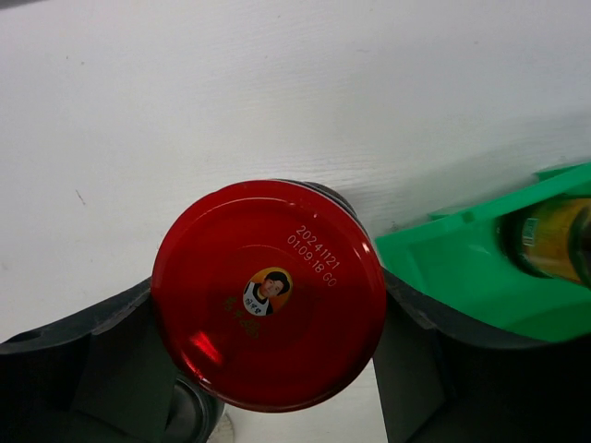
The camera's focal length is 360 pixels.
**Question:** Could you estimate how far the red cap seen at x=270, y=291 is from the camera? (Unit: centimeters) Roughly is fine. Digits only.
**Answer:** 10

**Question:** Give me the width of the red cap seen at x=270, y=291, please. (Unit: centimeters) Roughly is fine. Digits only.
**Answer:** 6

